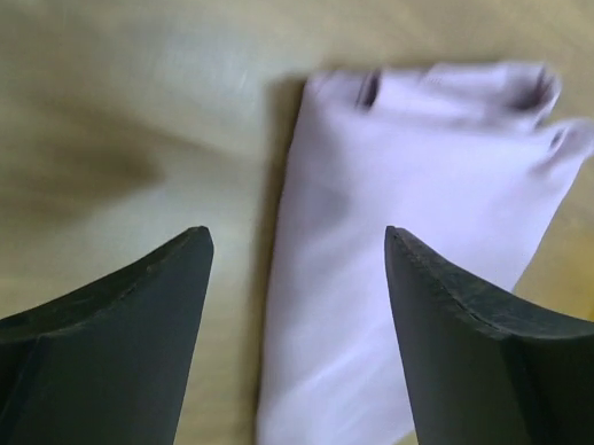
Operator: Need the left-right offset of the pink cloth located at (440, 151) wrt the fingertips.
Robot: Right 0.062m
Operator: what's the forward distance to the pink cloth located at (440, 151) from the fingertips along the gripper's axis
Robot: Approximately 0.056m
